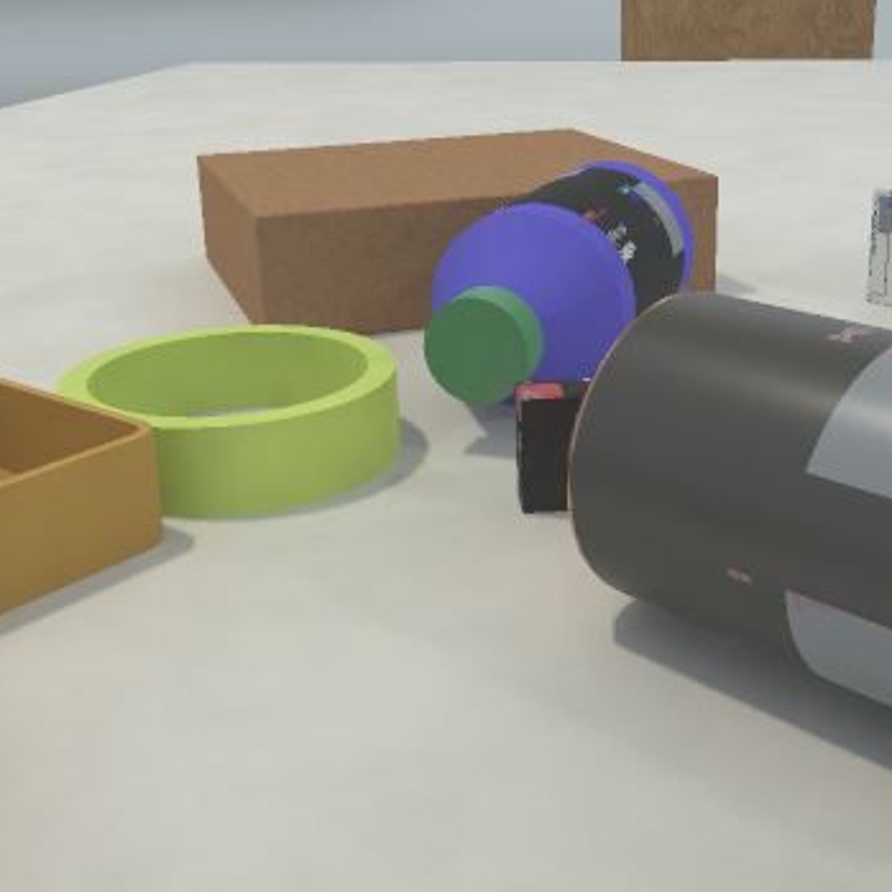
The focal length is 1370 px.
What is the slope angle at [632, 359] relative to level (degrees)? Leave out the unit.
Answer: 40
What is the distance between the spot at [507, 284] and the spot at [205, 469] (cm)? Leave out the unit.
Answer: 9.7
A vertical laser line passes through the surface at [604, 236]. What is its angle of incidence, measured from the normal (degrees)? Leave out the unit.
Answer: 44
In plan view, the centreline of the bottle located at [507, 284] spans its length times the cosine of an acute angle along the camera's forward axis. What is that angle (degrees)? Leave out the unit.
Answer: 23
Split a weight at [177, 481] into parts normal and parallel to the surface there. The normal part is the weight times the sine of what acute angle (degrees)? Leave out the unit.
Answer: 0
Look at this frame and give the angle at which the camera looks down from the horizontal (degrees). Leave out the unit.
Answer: 21
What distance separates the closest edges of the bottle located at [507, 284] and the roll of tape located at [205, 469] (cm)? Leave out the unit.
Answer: 0.9
